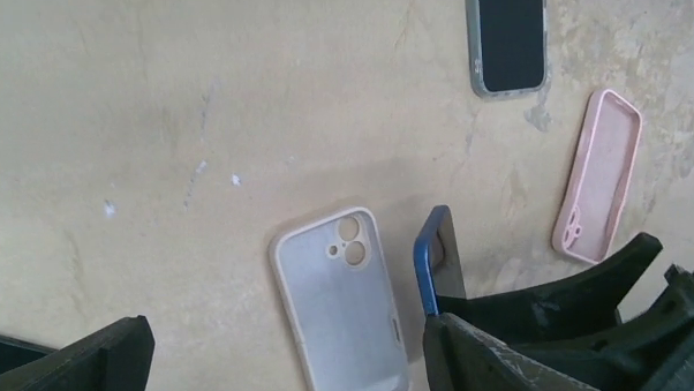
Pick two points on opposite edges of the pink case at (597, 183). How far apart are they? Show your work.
True size ≈ 15.4 cm
Endpoints: (578, 258), (621, 97)
Apparent size = sqrt((621 - 578)^2 + (258 - 97)^2) = 167 px
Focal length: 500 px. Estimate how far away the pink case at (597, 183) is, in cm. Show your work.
Depth = focal length * true size / apparent size = 500 * 15.4 / 167 = 46.1 cm
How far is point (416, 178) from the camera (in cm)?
35.3
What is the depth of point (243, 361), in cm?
30.6
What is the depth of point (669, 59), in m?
0.494
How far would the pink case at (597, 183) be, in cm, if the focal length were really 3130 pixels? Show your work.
Depth = focal length * true size / apparent size = 3130 * 15.4 / 167 = 288.6 cm
